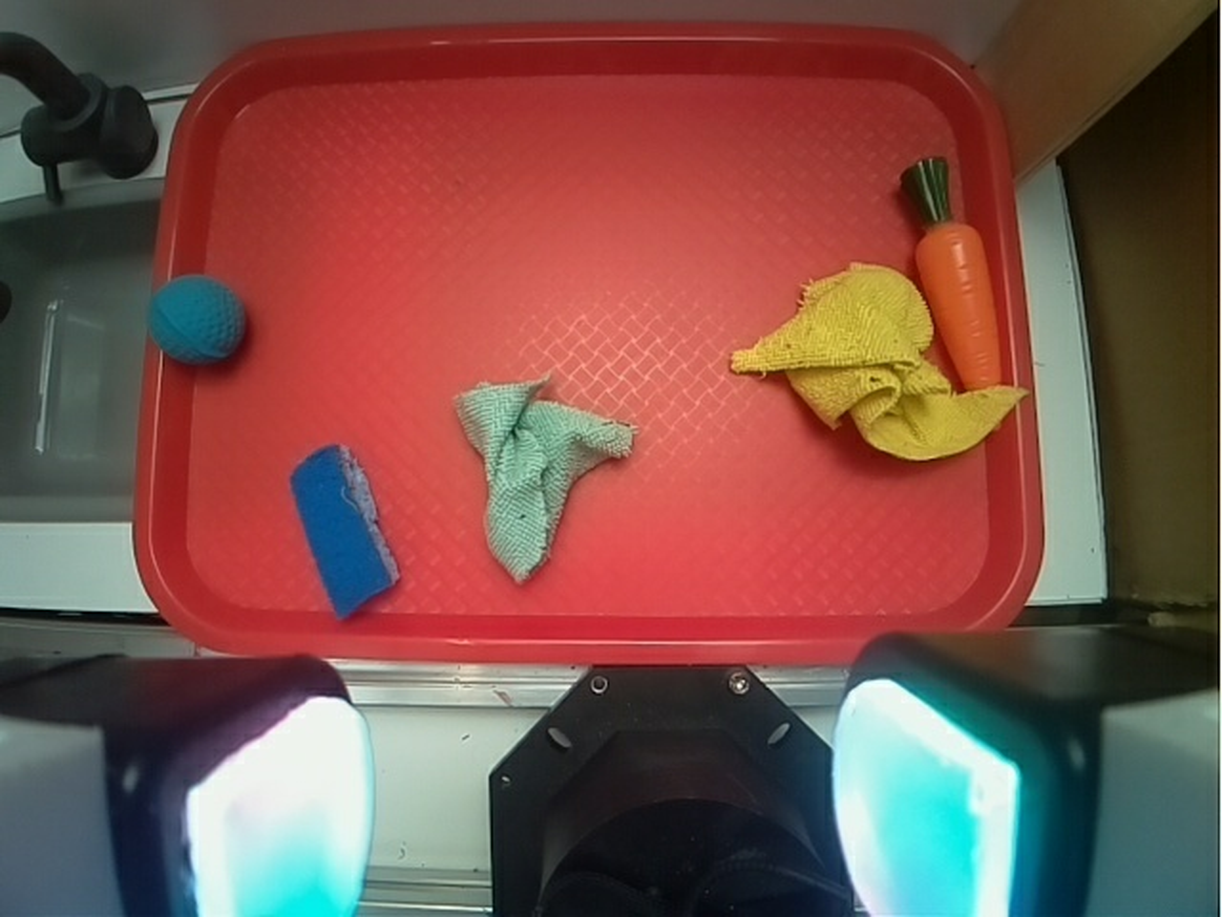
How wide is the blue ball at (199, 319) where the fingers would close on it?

Roughly 44 millimetres.

